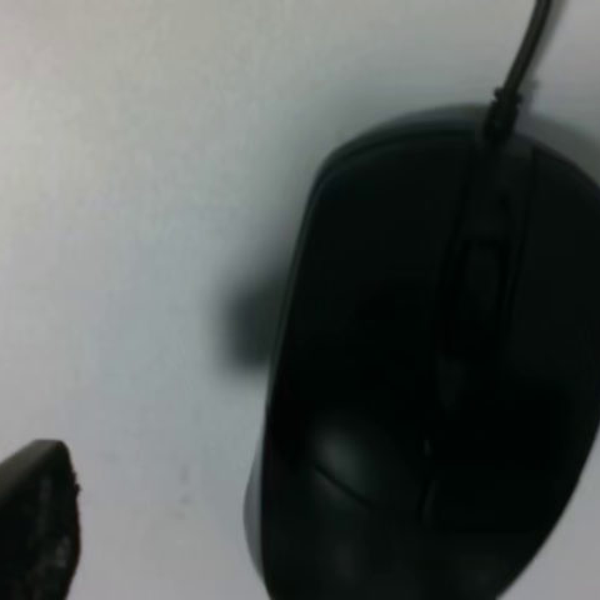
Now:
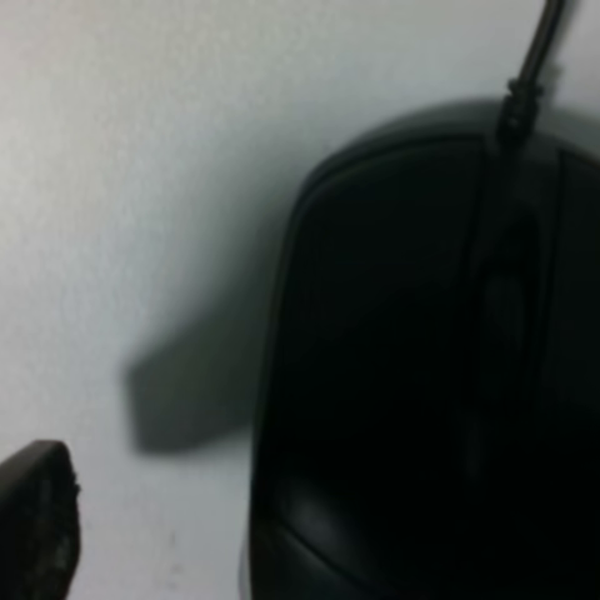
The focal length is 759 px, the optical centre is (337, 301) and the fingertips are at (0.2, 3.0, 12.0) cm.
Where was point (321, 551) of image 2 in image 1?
[327, 468]
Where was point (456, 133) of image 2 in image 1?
[454, 128]
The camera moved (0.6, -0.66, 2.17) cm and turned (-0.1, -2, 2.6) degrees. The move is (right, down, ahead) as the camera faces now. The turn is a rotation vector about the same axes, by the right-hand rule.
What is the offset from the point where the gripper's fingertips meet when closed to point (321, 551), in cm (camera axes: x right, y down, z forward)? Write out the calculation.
Same point in image 1: (327, 468)
Lens distortion: small
With the camera's turn undone = (327, 468) rotated by (0.1, 2, -2.6) degrees = (361, 466)
Shift in y = 466 - 551 = -85 px
Pixels from centre = 466 - 301 = 165 px
Depth = (focal length * move down - pixels from centre * move ahead) / shift = (759 * (-0.66) - 165 * 2.17) / (-85) = (-500.94 - 358.05) / (-85) = -858.99 / (-85) = 10.1 cm
Right of the camera = (x - centre x) * depth / focal length = (321 - 337) * 10.1 / 759 = -0.2 cm
Down from the camera = (y - centre y) * depth / focal length = (551 - 301) * 10.1 / 759 = 3.3 cm
From the fingertips = (right, down, depth) - fingertips = (-0.2, 3.3, 10.1) - (0.2, 3.0, 12.0) = (-0.4, 0.3, -1.9) cm
If I closed now, would that point be between the fingertips? yes
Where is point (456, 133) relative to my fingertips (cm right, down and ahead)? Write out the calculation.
Same point in image 1: (454, 128)
Lens distortion: small
With the camera's turn undone = (454, 128) rotated by (0.1, 2, -2.6) degrees = (473, 120)
Shift in x = 473 - 456 = 17 px
Pixels from centre = 473 - 337 = 136 px
Depth = (focal length * move right - pixels from centre * move ahead) / shift = (759 * 0.6 - 136 * 2.17) / 17 = (455.4 - 295.12) / 17 = 160.28 / 17 = 9.4 cm
Right of the camera = (x - centre x) * depth / focal length = (456 - 337) * 9.4 / 759 = 1.5 cm
Down from the camera = (y - centre y) * depth / focal length = (133 - 301) * 9.4 / 759 = -2.1 cm
From the fingertips = (right, down, depth) - fingertips = (1.5, -2.1, 9.4) - (0.2, 3.0, 12.0) = (1.3, -5.1, -2.6) cm
If I closed now, would that point be between the fingertips? no
